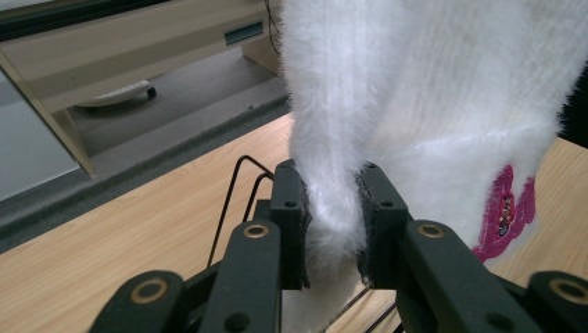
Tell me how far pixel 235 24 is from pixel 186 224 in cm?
127.1

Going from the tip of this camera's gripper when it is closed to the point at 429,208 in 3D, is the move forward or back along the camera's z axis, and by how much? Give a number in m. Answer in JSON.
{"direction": "forward", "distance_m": 0.041}

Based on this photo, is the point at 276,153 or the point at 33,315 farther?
the point at 276,153

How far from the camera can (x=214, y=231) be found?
39.6cm

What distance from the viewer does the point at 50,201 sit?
1.262m

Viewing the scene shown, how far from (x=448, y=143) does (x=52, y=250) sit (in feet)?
1.560

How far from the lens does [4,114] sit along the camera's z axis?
3.391 ft

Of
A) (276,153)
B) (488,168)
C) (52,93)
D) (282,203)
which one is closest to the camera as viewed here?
(282,203)

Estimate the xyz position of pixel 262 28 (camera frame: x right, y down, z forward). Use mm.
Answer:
(-161, -705, 1529)

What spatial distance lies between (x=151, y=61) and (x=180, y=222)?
1105 millimetres

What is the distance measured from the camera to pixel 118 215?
0.423m

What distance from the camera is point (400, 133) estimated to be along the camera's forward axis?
11.3 cm

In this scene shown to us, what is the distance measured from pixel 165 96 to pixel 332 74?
190.0 cm

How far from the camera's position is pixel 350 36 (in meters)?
0.080

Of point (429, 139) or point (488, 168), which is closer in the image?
point (429, 139)

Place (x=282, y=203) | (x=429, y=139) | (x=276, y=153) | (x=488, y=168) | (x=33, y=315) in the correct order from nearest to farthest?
(x=282, y=203) → (x=429, y=139) → (x=488, y=168) → (x=33, y=315) → (x=276, y=153)

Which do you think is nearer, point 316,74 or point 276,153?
point 316,74

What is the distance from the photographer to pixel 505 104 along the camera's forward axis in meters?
0.144

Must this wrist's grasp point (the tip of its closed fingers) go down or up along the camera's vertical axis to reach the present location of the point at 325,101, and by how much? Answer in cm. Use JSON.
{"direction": "up", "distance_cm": 2.6}

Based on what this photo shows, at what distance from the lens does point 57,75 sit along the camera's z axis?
108.8 centimetres

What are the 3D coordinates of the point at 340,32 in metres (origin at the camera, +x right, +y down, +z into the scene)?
(0.012, -0.036, 0.079)

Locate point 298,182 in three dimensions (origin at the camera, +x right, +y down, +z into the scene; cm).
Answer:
(0.1, 0.5, 9.0)

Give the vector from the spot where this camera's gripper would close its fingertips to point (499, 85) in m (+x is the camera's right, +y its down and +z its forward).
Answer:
(0.083, -0.044, 0.021)

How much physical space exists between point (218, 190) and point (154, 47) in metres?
1.071

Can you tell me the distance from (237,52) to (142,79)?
994 mm

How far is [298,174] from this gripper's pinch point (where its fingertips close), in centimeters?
2.0

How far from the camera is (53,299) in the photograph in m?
0.343
